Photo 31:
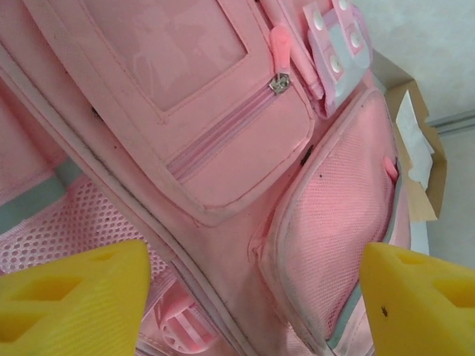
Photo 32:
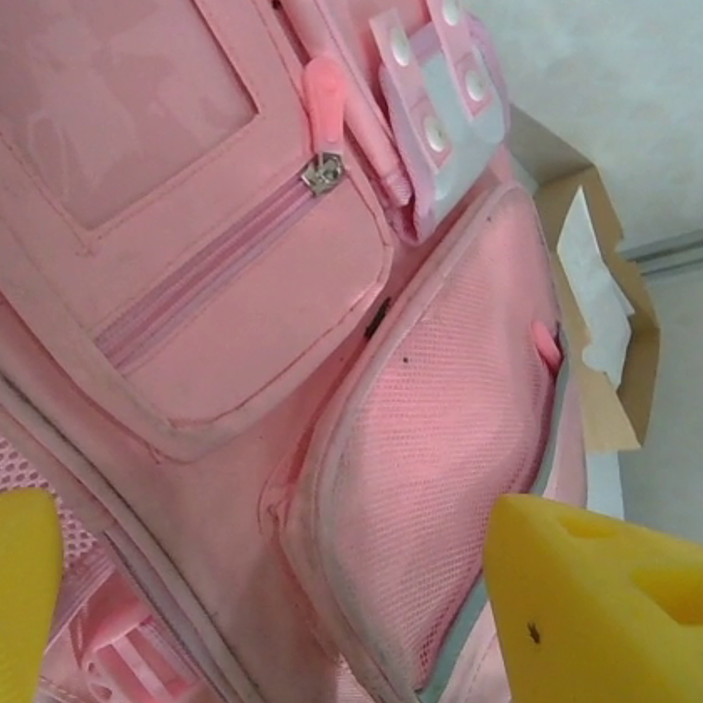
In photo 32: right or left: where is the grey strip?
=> right
